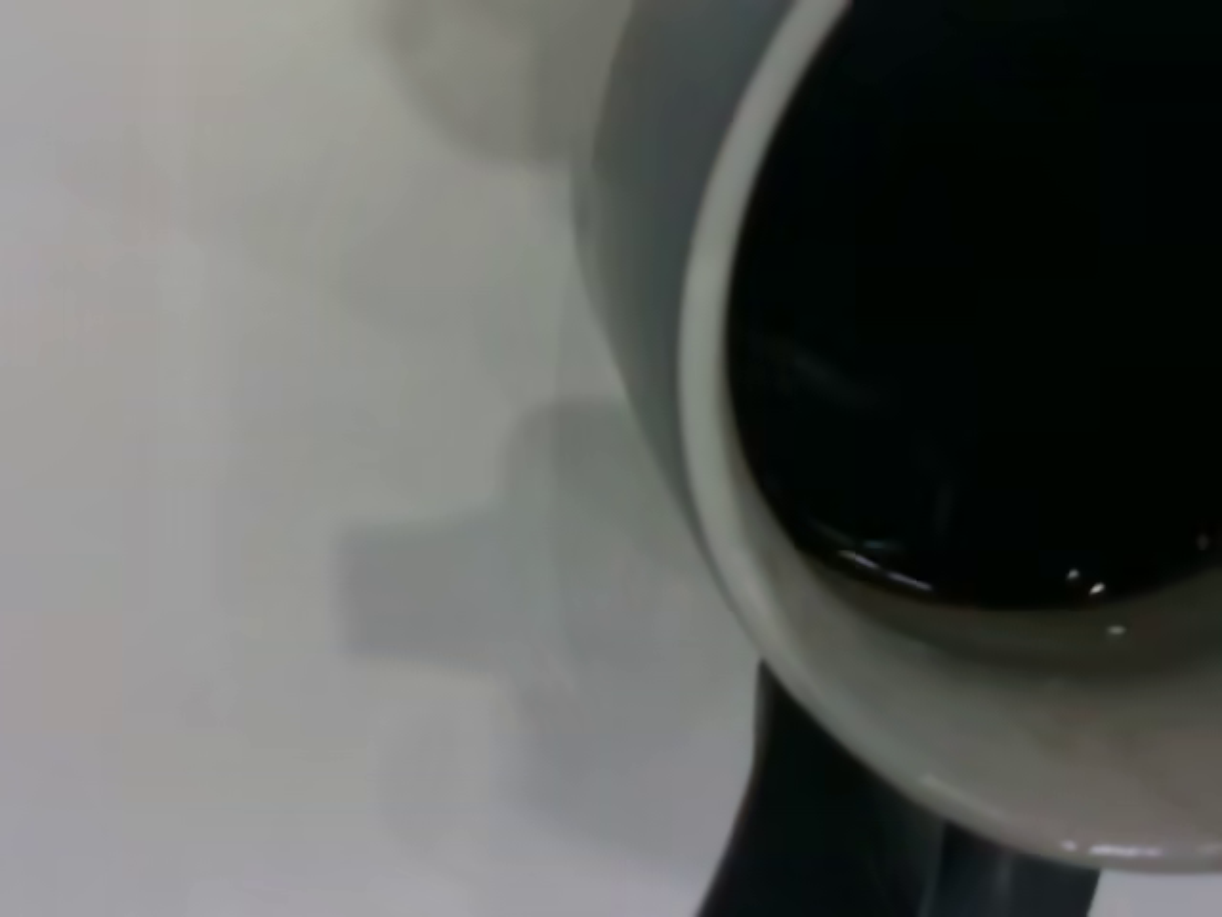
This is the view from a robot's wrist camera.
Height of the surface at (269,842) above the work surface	0 centimetres.
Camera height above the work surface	19 centimetres.
